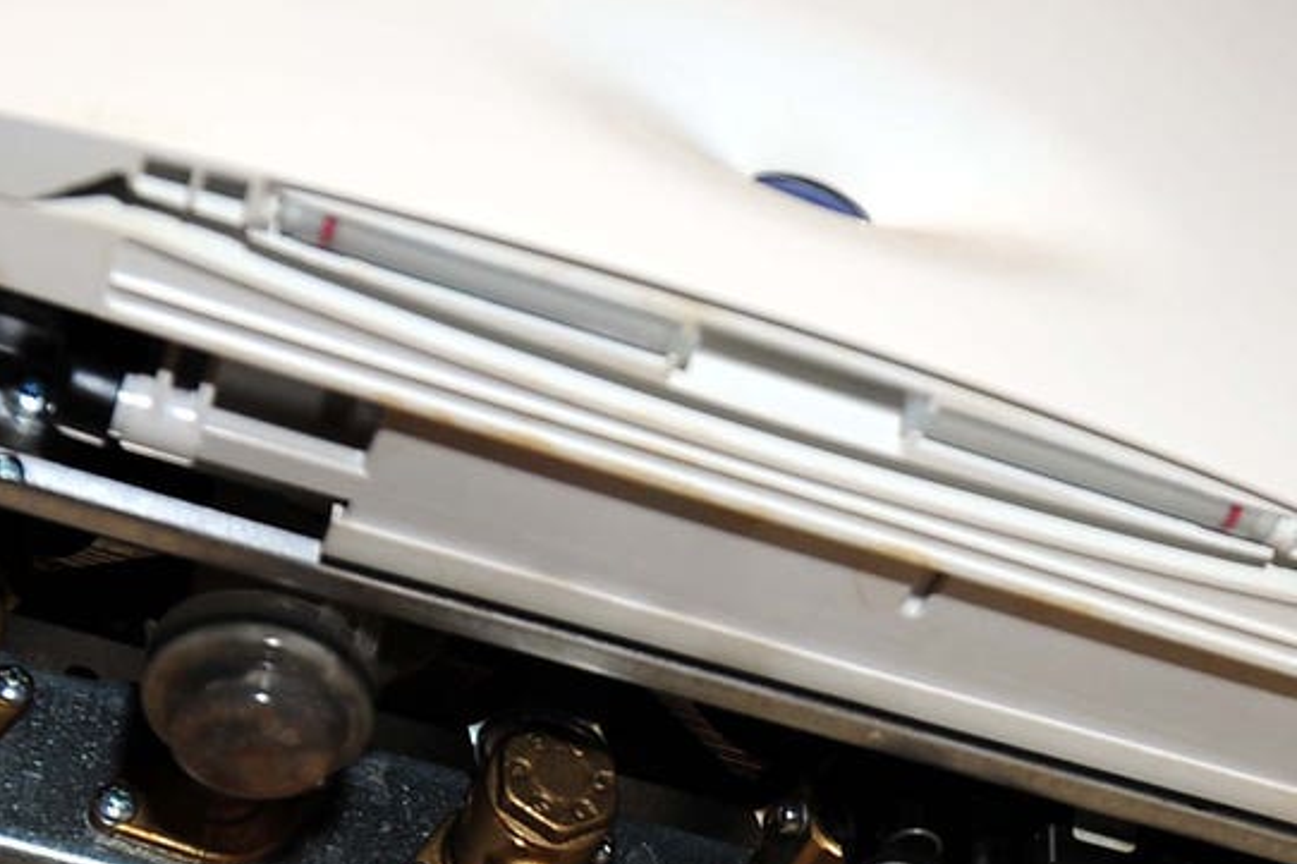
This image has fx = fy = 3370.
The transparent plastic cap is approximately 5.5cm in width.
